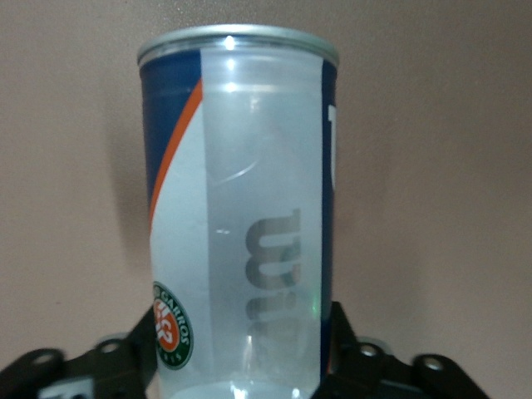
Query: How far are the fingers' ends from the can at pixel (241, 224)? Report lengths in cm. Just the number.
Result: 9.1
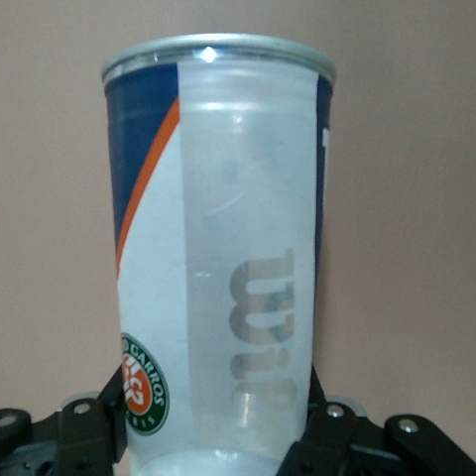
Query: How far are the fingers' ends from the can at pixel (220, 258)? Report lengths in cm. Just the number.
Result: 8.7
